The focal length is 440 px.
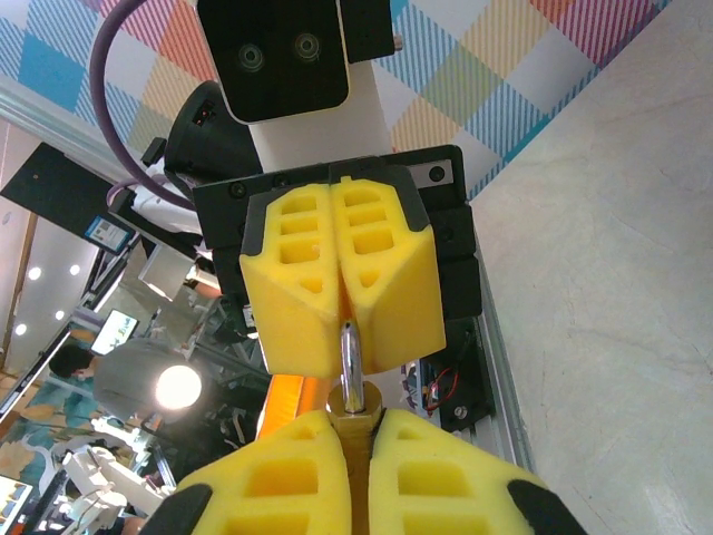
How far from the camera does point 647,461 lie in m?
0.291

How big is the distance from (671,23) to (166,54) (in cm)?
65.1

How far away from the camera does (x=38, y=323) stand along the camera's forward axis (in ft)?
12.432

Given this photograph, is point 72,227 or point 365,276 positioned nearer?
point 365,276

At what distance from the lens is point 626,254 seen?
38.8 cm

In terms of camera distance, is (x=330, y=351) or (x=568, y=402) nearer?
(x=330, y=351)

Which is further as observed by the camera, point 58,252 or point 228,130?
point 58,252

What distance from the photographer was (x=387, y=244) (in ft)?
0.371

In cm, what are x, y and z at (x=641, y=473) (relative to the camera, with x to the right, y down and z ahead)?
(19.5, 13.7, 29.1)

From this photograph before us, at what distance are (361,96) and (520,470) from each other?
0.417ft

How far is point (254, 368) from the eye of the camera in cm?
348.2

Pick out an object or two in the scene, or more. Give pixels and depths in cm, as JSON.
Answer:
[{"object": "key", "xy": [350, 357], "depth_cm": 8.6}, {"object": "lock", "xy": [359, 418], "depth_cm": 8.3}]

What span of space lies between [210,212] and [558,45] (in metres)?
0.615

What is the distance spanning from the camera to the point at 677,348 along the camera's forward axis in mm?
311

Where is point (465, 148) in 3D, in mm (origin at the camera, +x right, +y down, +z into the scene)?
(180, -191, 692)

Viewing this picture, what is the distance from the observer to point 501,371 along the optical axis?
446mm

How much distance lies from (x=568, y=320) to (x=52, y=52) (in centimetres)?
79.0

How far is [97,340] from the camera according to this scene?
122.81 inches
